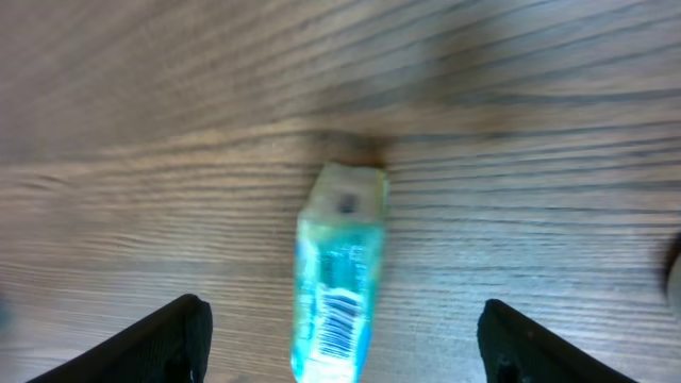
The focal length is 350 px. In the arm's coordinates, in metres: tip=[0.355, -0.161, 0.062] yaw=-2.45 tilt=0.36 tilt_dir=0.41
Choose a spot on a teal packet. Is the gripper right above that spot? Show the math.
Teal packet: at (342, 217)
Where the gripper would land: (361, 271)
Gap right in the picture: about -0.007 m
Gap up in the picture: about 0.018 m
Picture right, in the arm's axes = (cos(yaw), sin(yaw)) = (cos(-2.45), sin(-2.45)) = (-0.770, -0.638)
Picture up, in the arm's axes = (-sin(yaw), cos(yaw)) = (0.638, -0.770)
Move = gap right * picture right + gap up * picture up = -0.007 * (-0.770, -0.638) + 0.018 * (0.638, -0.770) = (0.017, -0.009) m
New position = tip + move = (0.355, -0.161) + (0.017, -0.009) = (0.372, -0.170) m
Distance to move = sqrt(0.017^2 + (-0.009)^2) = 0.019 m
Lined up (within 0.02 m)? 0.019 < 0.02, so yes
